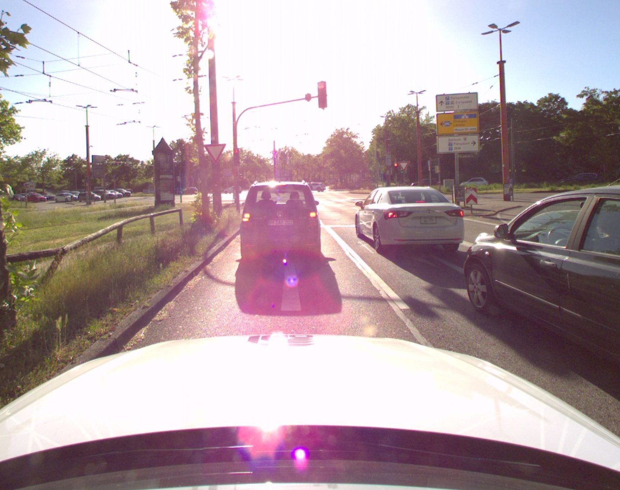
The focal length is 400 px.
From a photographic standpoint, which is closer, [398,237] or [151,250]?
[151,250]

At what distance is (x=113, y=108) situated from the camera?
71.7 feet

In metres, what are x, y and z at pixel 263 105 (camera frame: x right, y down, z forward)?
(-2.12, -6.10, 17.01)

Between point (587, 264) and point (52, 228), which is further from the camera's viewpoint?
point (52, 228)

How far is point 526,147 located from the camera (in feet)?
204

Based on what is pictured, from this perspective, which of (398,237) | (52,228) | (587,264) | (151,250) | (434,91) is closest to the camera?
(587,264)

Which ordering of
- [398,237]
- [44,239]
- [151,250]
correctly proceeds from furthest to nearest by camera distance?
1. [44,239]
2. [398,237]
3. [151,250]

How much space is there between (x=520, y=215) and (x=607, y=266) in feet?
4.22

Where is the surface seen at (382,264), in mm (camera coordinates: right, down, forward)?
(1337, 335, 7970)

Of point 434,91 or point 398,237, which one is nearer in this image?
point 398,237

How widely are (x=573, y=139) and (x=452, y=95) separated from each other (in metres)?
56.9

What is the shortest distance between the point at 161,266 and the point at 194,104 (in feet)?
22.3

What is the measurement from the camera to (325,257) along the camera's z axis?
853 centimetres

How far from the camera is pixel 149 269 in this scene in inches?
244

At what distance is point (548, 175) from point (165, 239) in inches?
2715

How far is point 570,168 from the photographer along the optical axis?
211 feet

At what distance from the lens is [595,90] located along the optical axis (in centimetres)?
6389

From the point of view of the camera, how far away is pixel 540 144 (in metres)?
60.4

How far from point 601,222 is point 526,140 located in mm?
66132

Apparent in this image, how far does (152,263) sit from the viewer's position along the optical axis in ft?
22.1

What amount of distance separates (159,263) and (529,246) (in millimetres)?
5501

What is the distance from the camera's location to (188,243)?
28.5 ft

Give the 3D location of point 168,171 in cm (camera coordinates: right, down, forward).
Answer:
(-1083, -547, 2908)
